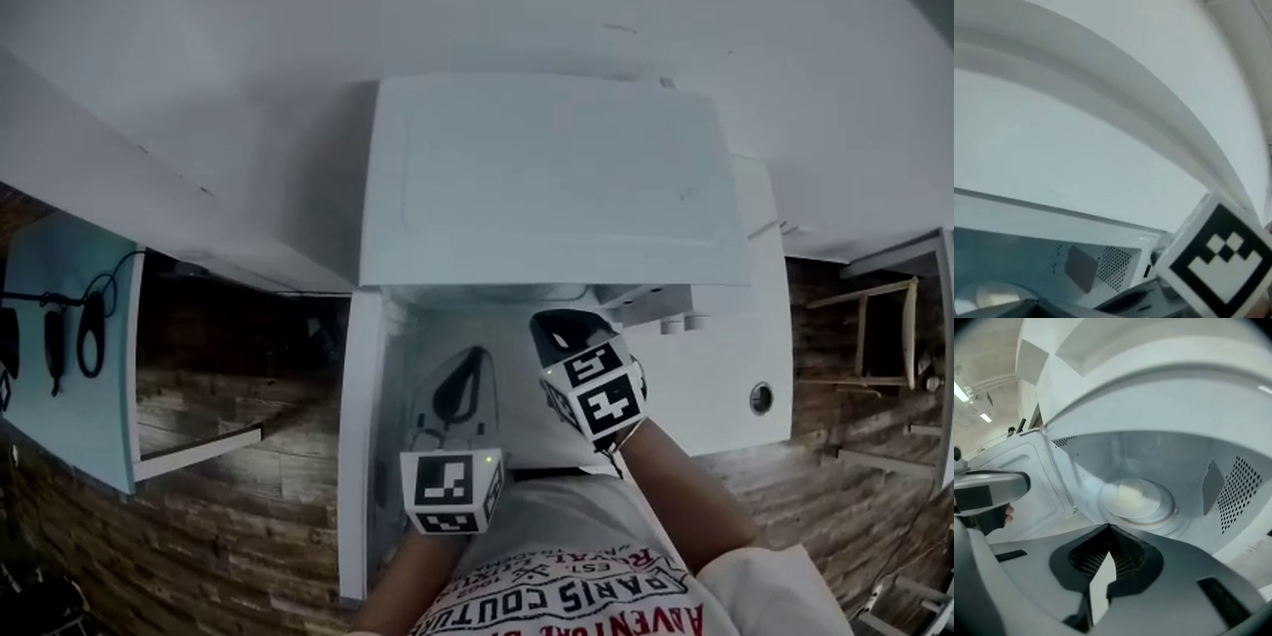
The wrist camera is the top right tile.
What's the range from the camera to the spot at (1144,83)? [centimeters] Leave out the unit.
67.8
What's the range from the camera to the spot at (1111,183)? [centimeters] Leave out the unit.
66.8
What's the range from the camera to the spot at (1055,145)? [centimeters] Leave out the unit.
53.1
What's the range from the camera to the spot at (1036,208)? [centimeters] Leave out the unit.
14.0
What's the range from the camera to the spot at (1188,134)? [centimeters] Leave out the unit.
98.2
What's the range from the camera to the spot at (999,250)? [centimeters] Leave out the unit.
30.6
